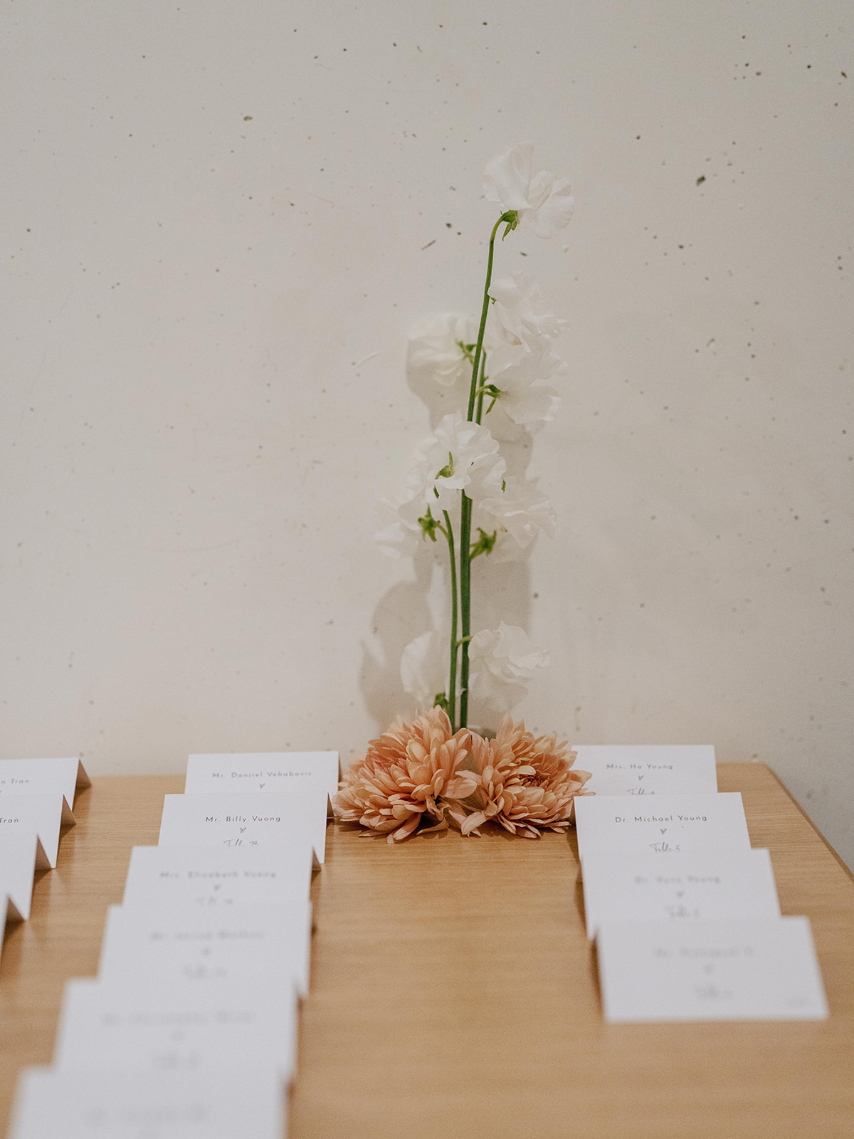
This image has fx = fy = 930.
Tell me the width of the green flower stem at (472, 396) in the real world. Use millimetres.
5 millimetres
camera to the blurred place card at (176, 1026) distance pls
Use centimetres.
35.7 centimetres
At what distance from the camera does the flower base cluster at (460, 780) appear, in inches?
20.1 inches
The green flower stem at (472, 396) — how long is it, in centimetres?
29.6 centimetres
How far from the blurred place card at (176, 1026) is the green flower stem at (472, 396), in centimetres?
34.1 centimetres
